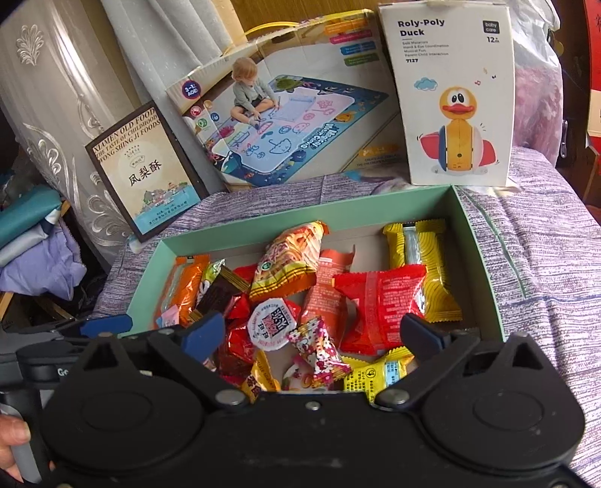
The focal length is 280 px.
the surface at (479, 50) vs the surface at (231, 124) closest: The surface at (479, 50).
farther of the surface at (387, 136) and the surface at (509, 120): The surface at (387, 136).
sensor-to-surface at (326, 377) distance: 206 mm.
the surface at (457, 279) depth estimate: 235 mm.
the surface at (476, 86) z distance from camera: 222 mm.
